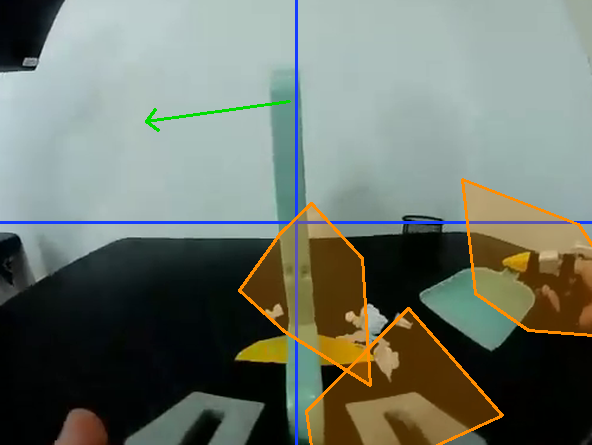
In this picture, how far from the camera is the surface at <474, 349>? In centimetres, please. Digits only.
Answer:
18.9
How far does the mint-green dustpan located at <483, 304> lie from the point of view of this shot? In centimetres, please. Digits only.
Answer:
24.9
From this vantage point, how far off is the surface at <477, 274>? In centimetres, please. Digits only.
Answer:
30.8
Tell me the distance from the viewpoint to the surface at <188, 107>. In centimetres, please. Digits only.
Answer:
58.3
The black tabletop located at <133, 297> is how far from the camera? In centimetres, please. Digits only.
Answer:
30.4
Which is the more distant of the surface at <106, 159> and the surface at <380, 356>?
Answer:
surface at <106, 159>
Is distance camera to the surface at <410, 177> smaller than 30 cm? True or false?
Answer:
false
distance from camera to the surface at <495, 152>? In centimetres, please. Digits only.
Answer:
62.3
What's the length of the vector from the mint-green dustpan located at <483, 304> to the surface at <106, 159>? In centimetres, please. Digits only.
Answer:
92.8
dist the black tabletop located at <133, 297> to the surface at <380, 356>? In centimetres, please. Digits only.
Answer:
33.7
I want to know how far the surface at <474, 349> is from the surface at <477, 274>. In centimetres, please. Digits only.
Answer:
16.1
